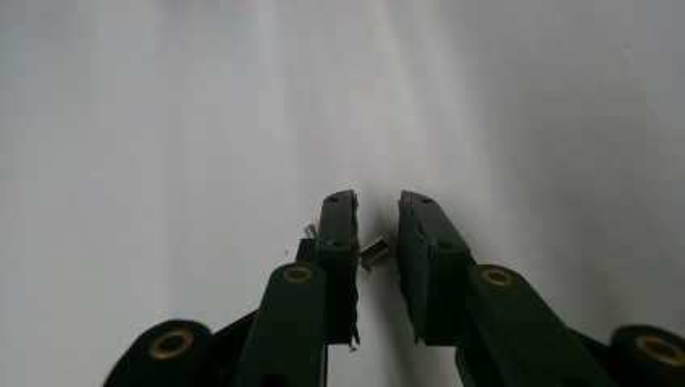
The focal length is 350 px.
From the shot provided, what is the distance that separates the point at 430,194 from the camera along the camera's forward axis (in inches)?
4.65

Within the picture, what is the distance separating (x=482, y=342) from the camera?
6.2 cm

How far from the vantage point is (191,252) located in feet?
0.425

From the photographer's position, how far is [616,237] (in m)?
0.104

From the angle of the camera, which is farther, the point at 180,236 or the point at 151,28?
the point at 151,28

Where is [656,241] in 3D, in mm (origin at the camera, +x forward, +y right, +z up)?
(101, 91, -14)

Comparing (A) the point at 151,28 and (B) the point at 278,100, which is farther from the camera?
(A) the point at 151,28

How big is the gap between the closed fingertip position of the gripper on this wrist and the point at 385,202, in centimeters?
1.0

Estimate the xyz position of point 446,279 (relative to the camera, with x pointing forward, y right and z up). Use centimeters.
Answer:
(6.8, 2.0, -1.7)

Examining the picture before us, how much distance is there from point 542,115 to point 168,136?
14.3 centimetres

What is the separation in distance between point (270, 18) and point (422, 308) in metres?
0.138

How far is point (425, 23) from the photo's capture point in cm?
13.6

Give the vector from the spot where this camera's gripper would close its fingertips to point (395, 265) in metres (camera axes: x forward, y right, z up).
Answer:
(0.001, 0.008, -0.017)

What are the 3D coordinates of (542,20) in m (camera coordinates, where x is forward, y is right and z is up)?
(0.127, 0.073, 0.063)

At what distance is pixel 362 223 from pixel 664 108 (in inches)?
4.04

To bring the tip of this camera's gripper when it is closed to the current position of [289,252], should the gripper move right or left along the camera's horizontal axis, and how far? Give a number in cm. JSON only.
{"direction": "left", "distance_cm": 2.7}

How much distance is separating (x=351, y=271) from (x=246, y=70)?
109mm

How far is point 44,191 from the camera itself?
0.494 ft

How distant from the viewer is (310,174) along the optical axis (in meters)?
0.129

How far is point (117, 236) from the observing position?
5.42 inches

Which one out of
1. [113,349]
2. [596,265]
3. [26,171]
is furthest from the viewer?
[26,171]

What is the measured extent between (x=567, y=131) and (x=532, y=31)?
41mm

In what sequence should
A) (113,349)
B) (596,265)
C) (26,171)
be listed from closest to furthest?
(596,265)
(113,349)
(26,171)

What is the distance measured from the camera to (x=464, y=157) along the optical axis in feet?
0.391

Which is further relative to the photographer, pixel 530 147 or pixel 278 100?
pixel 278 100

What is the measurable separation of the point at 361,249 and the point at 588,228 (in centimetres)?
7.0

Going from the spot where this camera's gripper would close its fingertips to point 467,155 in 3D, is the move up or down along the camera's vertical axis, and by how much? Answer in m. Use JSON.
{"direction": "up", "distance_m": 0.019}
